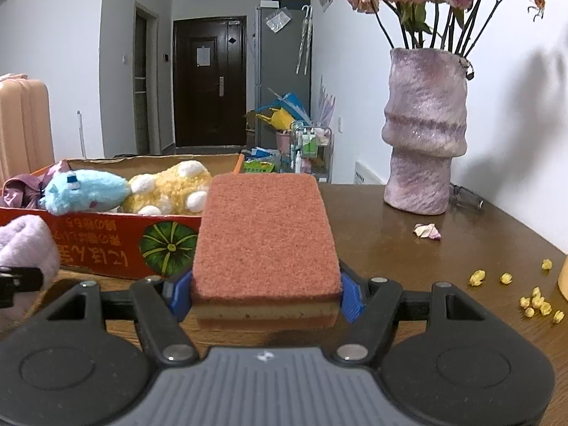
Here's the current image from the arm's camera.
<question>If I'm facing the camera, should I look to my left or right of the mottled pink vase to find the pale blue plush toy?</question>
<answer>Right</answer>
<question>Would a photo of the pale blue plush toy taken from the same distance as one of the mottled pink vase show it larger?</question>
<answer>No</answer>
<question>Which direction, as seen by the camera, would carry the terracotta-and-cream scouring sponge toward the pale blue plush toy rather than away from it: right or left?</question>
<answer>Left</answer>
<question>Of the two ends of the x-interval covering the terracotta-and-cream scouring sponge and the mottled pink vase, which, right or left, is set by the mottled pink vase?</question>
<answer>Right</answer>
<question>Assuming the terracotta-and-cream scouring sponge and the pale blue plush toy were identical in real size, which would cover more pixels, the pale blue plush toy or the terracotta-and-cream scouring sponge?</question>
<answer>The terracotta-and-cream scouring sponge</answer>
<question>Held up at the same distance, which would hide a smaller area of the wall behind it, the pale blue plush toy or the mottled pink vase?</question>
<answer>The pale blue plush toy</answer>
